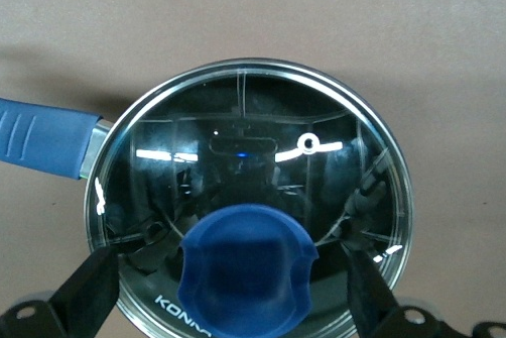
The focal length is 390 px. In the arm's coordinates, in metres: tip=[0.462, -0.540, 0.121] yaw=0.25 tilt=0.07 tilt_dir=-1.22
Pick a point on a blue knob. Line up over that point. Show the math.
Blue knob: at (247, 273)
Going straight down, the gripper lands at: (233, 272)
Gap right in the picture: about 0.006 m
Gap up in the picture: about 0.002 m
Picture right, in the arm's axes = (cos(yaw), sin(yaw)) = (cos(0.25), sin(0.25)) = (0.969, 0.247)
Picture up, in the arm's axes = (-sin(yaw), cos(yaw)) = (-0.247, 0.969)
Move = gap right * picture right + gap up * picture up = 0.006 * (0.969, 0.247) + 0.002 * (-0.247, 0.969) = (0.005, 0.003) m
New position = tip + move = (0.462, -0.540) + (0.005, 0.003) = (0.467, -0.537) m
Distance to move = sqrt(0.005^2 + 0.003^2) = 0.006 m
Lined up to begin with (within 0.02 m)? 0.006 < 0.02, so yes
